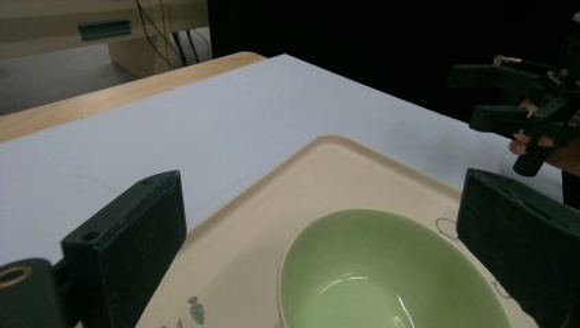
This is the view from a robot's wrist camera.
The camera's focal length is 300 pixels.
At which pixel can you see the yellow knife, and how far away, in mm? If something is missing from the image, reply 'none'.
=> none
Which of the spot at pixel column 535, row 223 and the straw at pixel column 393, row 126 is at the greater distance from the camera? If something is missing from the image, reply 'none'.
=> none
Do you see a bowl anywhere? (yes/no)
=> yes
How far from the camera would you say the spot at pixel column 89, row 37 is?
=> 1198 millimeters
